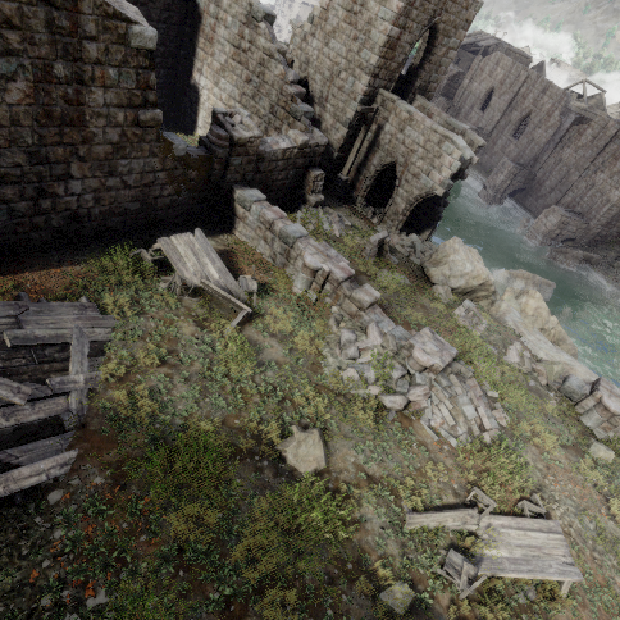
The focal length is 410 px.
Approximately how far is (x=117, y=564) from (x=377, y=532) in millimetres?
5055

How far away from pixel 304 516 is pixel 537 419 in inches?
365

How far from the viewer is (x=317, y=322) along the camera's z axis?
13153 millimetres

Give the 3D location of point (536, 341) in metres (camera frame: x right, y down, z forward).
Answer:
(9.91, 1.48, 18.51)

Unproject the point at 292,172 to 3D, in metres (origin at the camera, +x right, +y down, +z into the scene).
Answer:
(-0.81, -5.94, 18.52)

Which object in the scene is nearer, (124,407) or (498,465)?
(124,407)

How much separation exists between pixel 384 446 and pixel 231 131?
11.3 meters

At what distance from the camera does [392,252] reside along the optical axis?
20.0 meters

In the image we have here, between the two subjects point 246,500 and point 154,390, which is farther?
point 154,390

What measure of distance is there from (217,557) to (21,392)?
4782mm

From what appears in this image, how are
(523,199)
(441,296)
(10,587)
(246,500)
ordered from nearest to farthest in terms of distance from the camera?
(10,587)
(246,500)
(441,296)
(523,199)

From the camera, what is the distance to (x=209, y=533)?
23.5 ft

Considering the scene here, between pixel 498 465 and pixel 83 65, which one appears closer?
pixel 83 65

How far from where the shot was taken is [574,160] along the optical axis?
41248 mm

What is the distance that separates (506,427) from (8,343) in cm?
1307

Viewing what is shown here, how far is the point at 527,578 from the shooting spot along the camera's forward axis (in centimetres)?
820

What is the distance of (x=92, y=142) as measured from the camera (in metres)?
11.0

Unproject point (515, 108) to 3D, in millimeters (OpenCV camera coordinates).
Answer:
(22948, -22372, 49395)

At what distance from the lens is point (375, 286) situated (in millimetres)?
16545

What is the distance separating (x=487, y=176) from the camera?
50.5m

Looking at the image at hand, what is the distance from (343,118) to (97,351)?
1815 centimetres

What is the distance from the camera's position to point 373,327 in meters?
13.0

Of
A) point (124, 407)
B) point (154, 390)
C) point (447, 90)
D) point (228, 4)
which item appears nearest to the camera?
point (124, 407)
